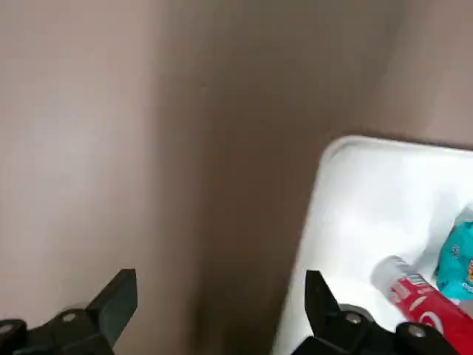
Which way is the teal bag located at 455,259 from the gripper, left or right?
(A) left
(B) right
(B)
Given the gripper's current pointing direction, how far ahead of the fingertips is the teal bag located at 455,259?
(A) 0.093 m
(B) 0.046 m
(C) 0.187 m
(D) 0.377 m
(C)
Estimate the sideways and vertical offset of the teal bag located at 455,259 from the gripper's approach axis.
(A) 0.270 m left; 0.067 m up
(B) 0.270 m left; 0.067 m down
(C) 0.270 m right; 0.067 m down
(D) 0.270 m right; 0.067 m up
(C)
